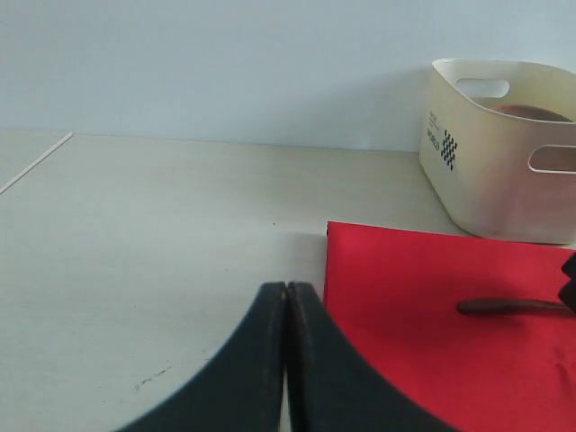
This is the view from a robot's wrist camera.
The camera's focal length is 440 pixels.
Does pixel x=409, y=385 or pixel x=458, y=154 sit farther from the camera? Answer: pixel x=458, y=154
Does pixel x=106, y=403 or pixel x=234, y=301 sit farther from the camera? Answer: pixel x=234, y=301
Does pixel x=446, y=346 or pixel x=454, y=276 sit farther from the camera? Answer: pixel x=454, y=276
